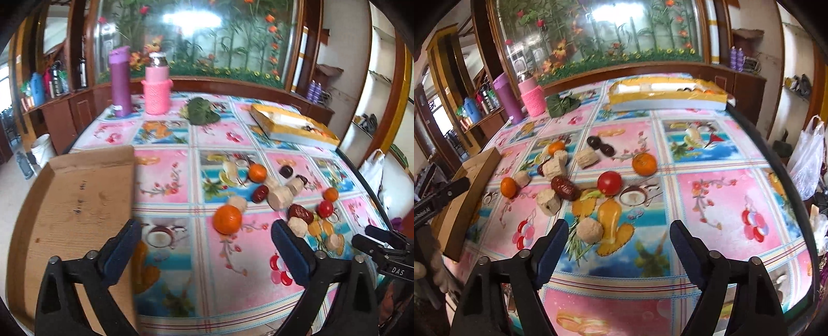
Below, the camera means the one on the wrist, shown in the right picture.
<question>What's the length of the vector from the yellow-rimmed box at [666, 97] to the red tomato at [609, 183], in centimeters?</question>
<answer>25.3</answer>
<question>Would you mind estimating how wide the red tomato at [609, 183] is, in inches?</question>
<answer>1.2</answer>
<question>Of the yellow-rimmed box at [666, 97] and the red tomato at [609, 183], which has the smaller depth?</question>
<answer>red tomato</answer>
